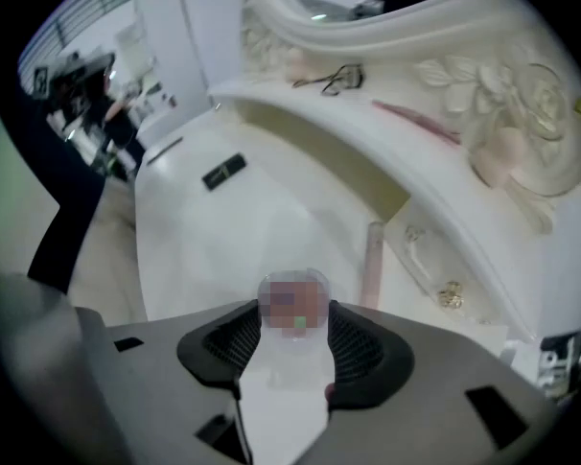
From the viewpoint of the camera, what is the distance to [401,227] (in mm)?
114

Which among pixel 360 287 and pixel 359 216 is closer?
pixel 360 287

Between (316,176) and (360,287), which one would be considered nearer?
(360,287)

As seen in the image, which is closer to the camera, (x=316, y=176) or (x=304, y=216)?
(x=304, y=216)

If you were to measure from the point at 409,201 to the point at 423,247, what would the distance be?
4.1 cm

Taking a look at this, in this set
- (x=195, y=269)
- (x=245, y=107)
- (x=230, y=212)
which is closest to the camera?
(x=195, y=269)

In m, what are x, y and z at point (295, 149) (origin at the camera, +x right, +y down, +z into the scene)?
(0.009, -0.141, 0.224)

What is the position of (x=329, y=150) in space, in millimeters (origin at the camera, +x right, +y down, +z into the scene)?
(64, -136, 216)

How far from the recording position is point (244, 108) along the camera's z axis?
267mm

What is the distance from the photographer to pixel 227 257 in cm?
15.3

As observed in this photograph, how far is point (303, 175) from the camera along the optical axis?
0.636ft

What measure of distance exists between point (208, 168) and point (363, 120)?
248 millimetres

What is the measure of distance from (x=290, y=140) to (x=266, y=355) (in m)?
0.308

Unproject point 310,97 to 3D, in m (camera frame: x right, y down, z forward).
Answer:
(0.022, -0.153, 0.127)

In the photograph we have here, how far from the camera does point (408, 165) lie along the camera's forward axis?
7.3 cm

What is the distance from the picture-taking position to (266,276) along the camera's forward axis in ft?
0.456

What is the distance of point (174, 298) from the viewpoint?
137 millimetres

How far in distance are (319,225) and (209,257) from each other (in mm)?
131

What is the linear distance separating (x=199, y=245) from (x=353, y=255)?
177mm

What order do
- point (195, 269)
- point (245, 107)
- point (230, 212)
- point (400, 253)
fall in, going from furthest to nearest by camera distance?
point (245, 107)
point (230, 212)
point (195, 269)
point (400, 253)

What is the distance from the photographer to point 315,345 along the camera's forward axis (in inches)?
4.25

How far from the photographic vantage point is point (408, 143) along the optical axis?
8.2 centimetres

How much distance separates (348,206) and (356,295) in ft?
0.329
